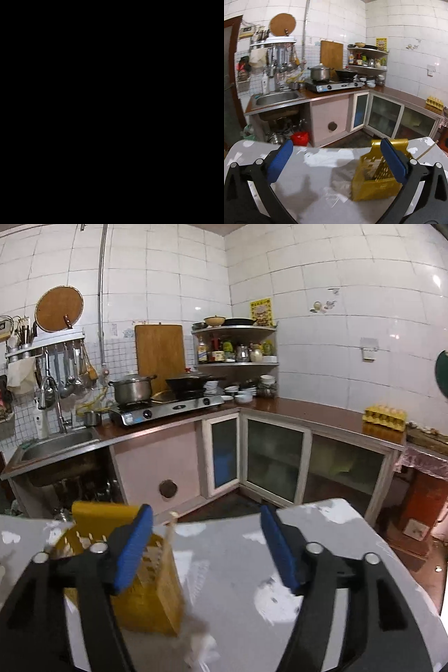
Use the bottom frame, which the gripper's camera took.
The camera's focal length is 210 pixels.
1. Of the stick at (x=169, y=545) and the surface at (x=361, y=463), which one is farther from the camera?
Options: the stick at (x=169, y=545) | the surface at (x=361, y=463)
the surface at (x=361, y=463)
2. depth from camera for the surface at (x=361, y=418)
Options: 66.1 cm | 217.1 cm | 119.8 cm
119.8 cm
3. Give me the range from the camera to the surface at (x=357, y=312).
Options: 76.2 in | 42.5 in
42.5 in
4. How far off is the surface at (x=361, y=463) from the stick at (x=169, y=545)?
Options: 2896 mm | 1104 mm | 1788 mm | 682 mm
1104 mm
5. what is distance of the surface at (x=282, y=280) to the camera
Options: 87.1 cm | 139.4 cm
139.4 cm
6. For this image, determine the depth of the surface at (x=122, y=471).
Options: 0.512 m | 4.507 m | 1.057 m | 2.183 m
1.057 m
